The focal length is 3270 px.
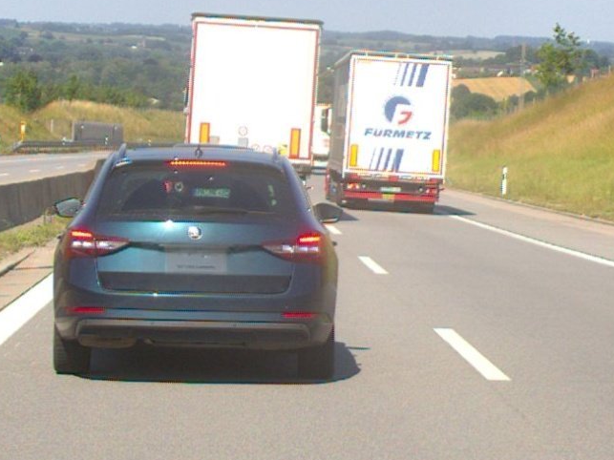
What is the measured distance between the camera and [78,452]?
15.9 metres

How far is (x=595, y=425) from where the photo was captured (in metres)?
18.0

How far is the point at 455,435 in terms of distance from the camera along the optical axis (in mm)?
17286

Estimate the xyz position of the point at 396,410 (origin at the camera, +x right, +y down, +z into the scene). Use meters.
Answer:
(0.51, 1.03, 18.73)

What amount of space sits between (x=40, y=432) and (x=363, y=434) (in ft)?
5.55

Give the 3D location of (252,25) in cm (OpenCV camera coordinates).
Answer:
(-106, -398, 6391)

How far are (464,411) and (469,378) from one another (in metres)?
2.87

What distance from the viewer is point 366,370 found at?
21881mm

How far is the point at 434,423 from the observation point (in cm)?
1805

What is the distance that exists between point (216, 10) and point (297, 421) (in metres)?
46.1

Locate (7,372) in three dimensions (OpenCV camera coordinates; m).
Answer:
(-1.94, 0.92, 21.15)

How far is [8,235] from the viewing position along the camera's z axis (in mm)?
40884

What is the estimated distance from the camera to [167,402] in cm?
1884

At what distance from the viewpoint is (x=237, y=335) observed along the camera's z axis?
18.6 metres

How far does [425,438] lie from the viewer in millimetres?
16926
